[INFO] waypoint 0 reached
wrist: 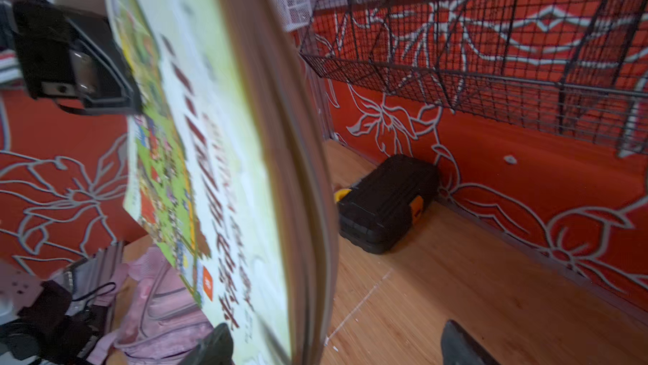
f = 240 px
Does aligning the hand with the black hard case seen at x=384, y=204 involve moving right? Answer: yes
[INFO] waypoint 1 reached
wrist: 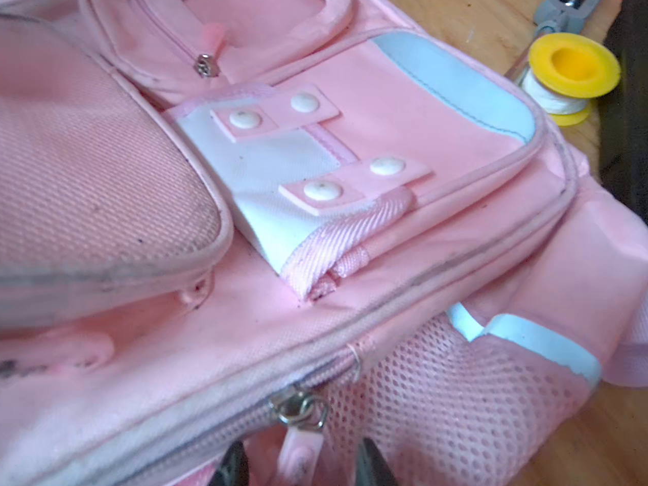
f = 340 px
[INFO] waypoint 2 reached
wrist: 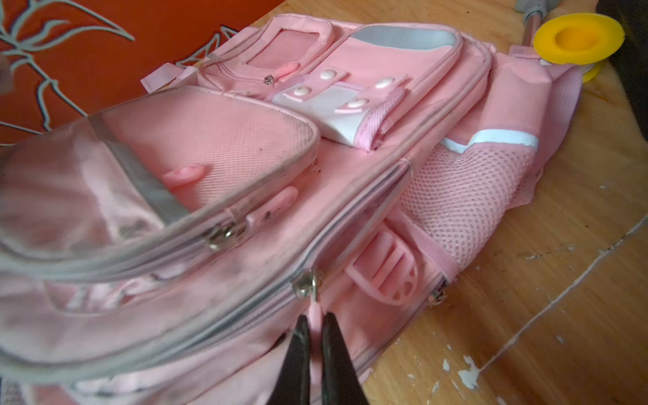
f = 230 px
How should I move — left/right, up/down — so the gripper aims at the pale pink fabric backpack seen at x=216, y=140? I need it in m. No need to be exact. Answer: left: 0.06m, up: 0.05m
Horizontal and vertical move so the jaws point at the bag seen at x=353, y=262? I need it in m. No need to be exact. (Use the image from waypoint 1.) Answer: right: 0.02m, up: 0.04m
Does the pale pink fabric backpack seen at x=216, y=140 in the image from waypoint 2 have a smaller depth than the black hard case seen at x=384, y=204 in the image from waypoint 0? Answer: yes
